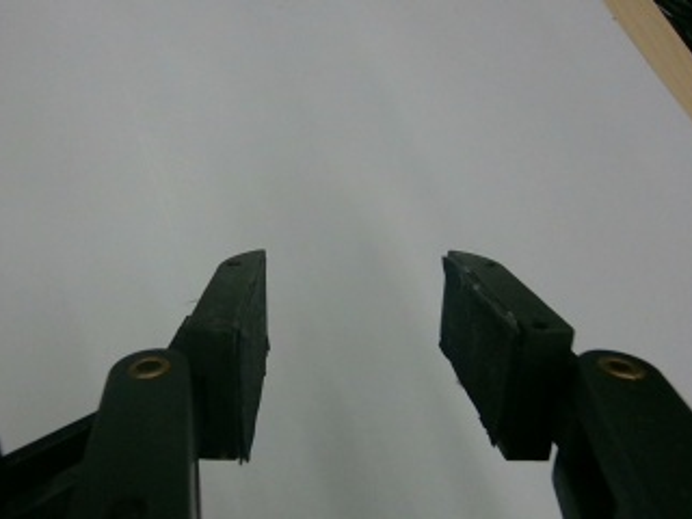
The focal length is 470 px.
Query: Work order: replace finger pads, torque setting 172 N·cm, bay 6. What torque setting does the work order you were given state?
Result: 172 N·cm
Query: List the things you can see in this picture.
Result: Dark gripper fingers, pale surface, light-brown strip
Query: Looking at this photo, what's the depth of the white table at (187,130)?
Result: roughly 23.9 cm
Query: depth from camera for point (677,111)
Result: roughly 36.2 cm
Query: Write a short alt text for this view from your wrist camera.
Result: Two dark gripper fingers stand open over a plain, pale surface.
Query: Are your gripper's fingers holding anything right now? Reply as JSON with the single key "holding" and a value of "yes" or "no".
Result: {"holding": "no"}
